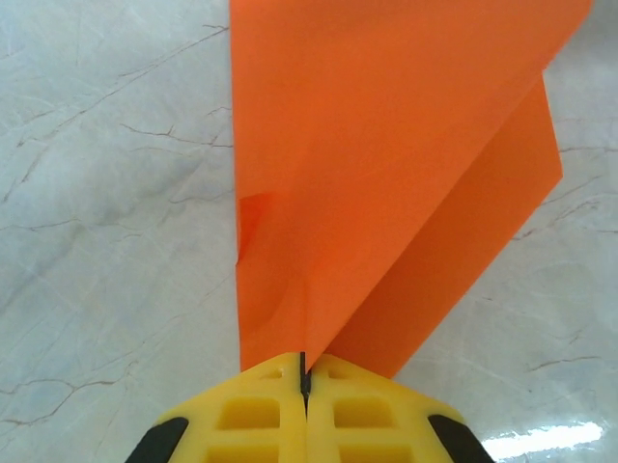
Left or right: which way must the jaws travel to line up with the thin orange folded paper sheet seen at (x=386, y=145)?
right
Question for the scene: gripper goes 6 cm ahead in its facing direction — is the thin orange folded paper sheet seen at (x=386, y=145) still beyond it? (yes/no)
No.
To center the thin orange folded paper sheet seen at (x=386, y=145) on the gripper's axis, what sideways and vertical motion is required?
2.4 cm right and 4.6 cm up.
